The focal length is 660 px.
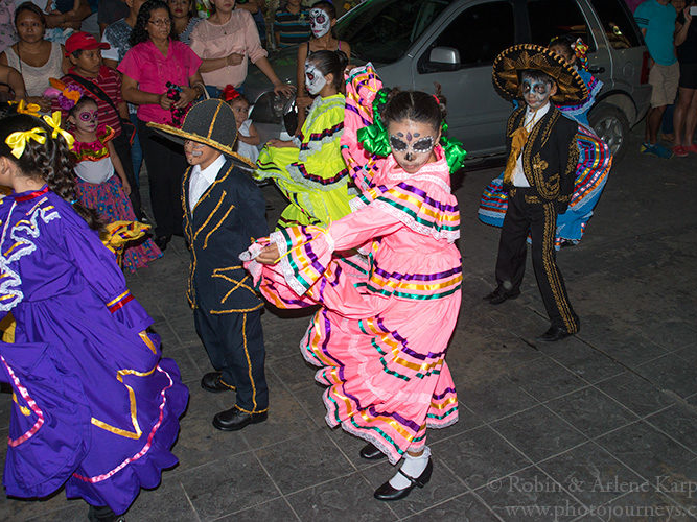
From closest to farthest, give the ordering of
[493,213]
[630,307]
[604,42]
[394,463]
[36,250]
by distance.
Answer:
[36,250], [394,463], [630,307], [493,213], [604,42]

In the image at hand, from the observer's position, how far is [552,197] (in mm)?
5039

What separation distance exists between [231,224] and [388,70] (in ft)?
15.0

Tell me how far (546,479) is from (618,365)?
1477 millimetres

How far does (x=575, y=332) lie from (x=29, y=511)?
4.02 m

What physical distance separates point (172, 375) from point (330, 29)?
481 cm

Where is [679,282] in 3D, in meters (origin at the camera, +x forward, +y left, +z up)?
(6.22, -3.10, -0.20)

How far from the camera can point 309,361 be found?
3.84 metres

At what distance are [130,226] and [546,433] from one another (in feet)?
9.48

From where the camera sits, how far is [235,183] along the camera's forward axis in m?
3.74

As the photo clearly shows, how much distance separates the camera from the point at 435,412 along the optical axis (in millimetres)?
3906

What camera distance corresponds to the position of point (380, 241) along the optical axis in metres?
3.60

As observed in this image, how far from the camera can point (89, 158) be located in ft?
18.8

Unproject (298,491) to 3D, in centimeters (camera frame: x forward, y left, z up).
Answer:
(374, 29, -132)

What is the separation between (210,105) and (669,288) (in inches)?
181

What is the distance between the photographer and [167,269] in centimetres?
624

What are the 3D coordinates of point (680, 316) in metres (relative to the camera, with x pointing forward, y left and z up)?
(5.65, -2.82, -0.48)

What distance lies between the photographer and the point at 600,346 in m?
5.21

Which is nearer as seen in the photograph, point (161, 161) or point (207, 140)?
point (207, 140)

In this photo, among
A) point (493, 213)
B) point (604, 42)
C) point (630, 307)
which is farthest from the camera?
point (604, 42)

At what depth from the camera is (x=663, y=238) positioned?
282 inches

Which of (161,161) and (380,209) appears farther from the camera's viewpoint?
(161,161)

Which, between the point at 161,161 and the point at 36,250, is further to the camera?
the point at 161,161
